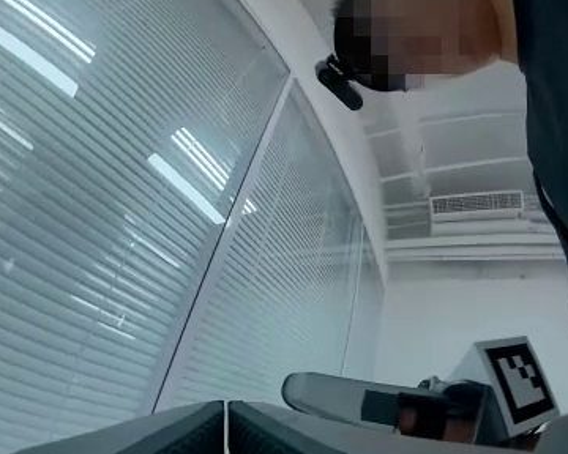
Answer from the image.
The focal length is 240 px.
**What is the distance between the camera and the point at x=139, y=360? [m] Digits only.**
0.308

**the depth at the point at x=223, y=120? [m] Digits only.**
0.603

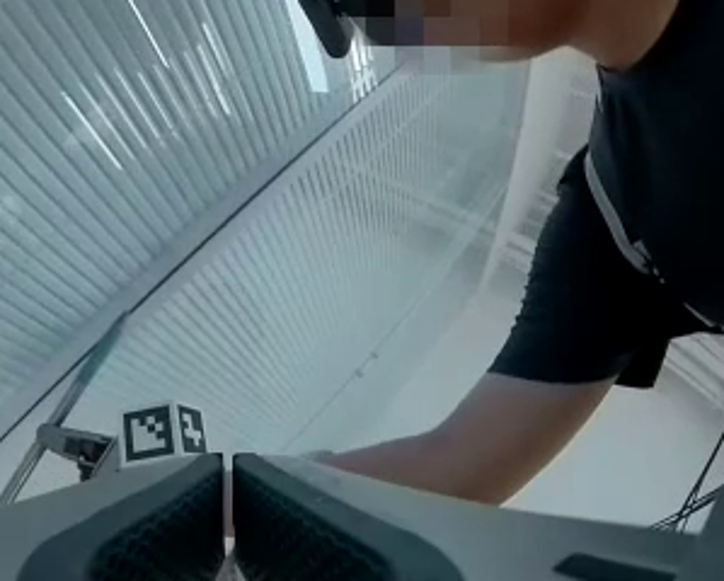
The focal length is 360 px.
**What is the distance between the camera and the point at x=461, y=342? [m] Digits only.**
2.765

**the depth at the point at x=470, y=347? [m] Digits only.**
2.758

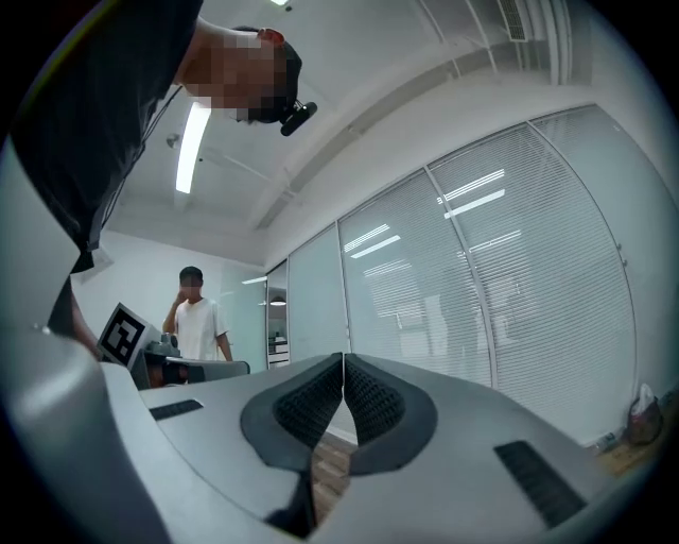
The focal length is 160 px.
**What is the distance between the camera and the point at x=331, y=343? [m] Digits only.**
1.460

**the depth at the point at x=473, y=364? [m] Digits only.**
0.725

